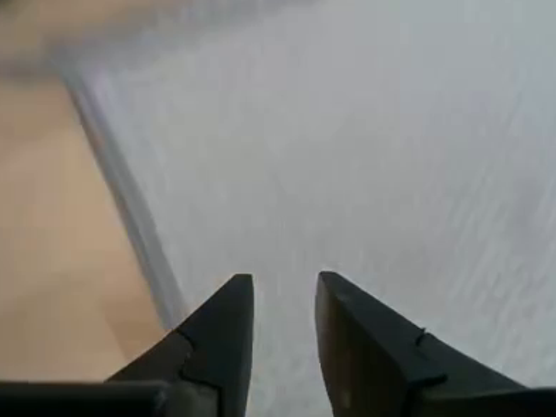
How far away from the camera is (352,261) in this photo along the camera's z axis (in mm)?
162

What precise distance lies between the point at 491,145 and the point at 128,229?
0.131m

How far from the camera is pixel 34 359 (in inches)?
6.11

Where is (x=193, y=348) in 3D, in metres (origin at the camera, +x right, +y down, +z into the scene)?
(-0.013, 0.021, 0.066)

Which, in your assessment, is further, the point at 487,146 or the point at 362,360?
the point at 487,146

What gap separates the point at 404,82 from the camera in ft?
0.544

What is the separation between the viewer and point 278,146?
163 mm

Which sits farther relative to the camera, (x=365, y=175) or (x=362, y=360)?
(x=365, y=175)

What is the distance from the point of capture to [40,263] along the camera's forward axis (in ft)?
0.514

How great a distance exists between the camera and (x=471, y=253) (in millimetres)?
164

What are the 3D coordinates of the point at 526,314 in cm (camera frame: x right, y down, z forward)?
(8.6, 3.7, 16.4)

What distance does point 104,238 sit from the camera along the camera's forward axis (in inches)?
6.23

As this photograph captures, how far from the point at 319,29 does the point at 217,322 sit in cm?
12.4

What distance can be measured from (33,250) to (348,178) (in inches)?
4.50

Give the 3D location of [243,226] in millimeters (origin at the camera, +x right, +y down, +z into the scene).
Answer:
(-13, 6, 161)

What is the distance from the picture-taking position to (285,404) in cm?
15.9

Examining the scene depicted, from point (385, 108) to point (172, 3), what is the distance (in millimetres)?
85

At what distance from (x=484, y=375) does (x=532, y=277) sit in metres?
0.119

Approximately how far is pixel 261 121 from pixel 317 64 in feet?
0.092

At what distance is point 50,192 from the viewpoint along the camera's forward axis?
0.518 feet

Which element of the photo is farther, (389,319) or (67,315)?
(67,315)
